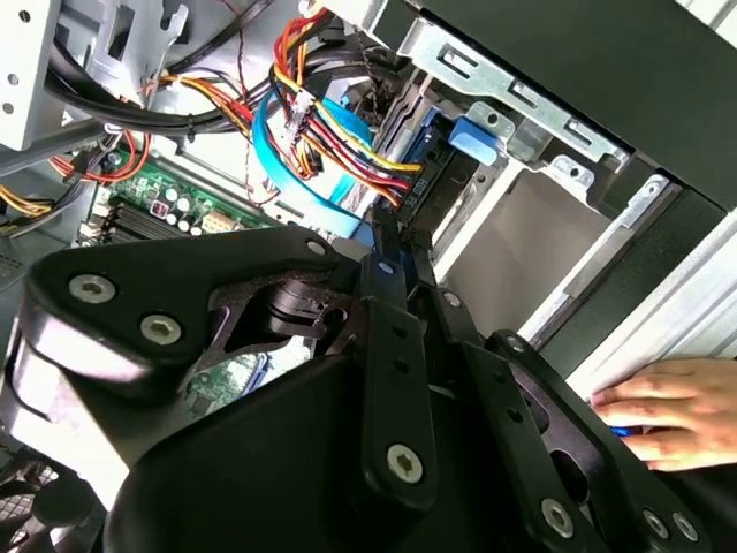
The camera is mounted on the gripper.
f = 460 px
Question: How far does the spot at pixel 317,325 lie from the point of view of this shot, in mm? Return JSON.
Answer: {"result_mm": 113}

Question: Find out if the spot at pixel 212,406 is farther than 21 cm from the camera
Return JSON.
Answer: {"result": true}

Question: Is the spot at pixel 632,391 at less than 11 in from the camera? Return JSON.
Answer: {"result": false}

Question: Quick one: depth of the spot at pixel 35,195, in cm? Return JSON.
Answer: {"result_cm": 32.4}

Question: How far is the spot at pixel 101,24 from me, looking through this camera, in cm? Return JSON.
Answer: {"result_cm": 22.8}

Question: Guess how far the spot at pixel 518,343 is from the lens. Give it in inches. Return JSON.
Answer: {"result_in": 4.8}

